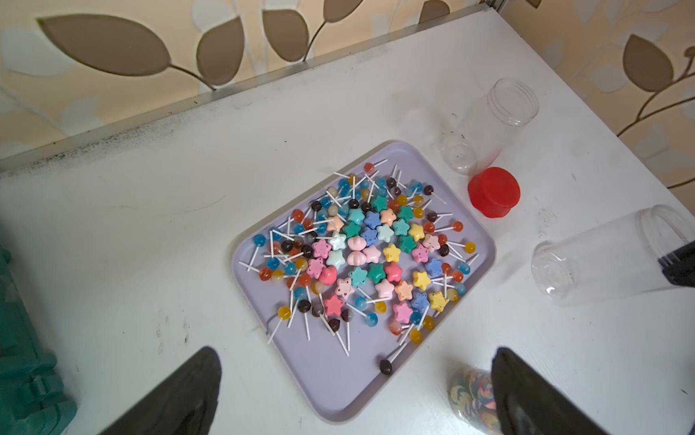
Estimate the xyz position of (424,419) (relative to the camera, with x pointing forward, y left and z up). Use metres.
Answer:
(0.310, -0.087, -0.211)

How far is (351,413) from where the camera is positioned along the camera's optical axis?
11.83 inches

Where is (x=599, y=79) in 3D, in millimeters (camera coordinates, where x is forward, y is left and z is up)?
(558, -544, 279)

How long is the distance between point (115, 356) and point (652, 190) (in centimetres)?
84.8

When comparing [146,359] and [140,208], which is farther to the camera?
[140,208]

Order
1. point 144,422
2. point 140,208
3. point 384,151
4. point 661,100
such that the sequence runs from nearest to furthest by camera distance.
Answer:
point 144,422 → point 140,208 → point 384,151 → point 661,100

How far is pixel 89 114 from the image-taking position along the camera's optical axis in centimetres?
37.0

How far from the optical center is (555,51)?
1.979ft

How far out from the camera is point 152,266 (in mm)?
325

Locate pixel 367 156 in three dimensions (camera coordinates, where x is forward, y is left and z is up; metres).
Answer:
(0.420, -0.032, 0.089)

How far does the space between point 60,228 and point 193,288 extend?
0.166 m

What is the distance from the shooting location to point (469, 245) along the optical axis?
375 millimetres

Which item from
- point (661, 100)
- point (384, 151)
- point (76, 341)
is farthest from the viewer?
point (661, 100)

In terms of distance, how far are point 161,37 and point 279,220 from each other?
0.262 meters

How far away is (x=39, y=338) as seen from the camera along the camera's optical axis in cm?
28.8

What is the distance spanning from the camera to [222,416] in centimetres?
28.7

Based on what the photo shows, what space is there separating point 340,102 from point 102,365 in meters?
0.427

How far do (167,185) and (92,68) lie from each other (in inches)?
5.94

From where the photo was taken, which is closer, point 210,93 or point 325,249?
point 325,249

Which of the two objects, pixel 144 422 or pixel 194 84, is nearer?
pixel 144 422

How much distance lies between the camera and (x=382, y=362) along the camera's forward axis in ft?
1.029

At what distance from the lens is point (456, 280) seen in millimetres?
361

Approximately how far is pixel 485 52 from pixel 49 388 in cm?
78.6
